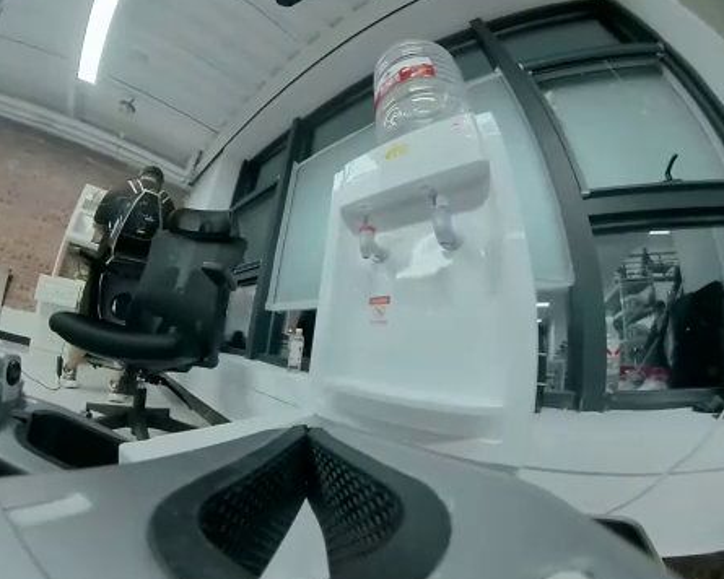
[request] Roughly how far is the surface at column 389, row 287 from the surface at column 469, row 223 in the actual scene? A rough figure will do. Write numbers in words.
[reply] thirteen centimetres
[request] Report the depth value at the surface at column 438, row 169. A rough figure will do. Write numbers in words.
[reply] thirty-two centimetres
[request] How far back from the lens is the surface at column 288, row 171? A rough figure will do. Write numbers in words.
[reply] one hundred eighty centimetres
[request] What distance separates the surface at column 233, row 290 from the camera? A rough figure will do. Write numbers in words.
[reply] seventy-six centimetres
[request] Between the surface at column 153, row 291 and the surface at column 389, row 287, which is further from where the shot was taken?
[reply] the surface at column 153, row 291
[request] Is the separation between the surface at column 306, row 285 and the camera under 200 centimetres? Reply YES or NO.
[reply] YES
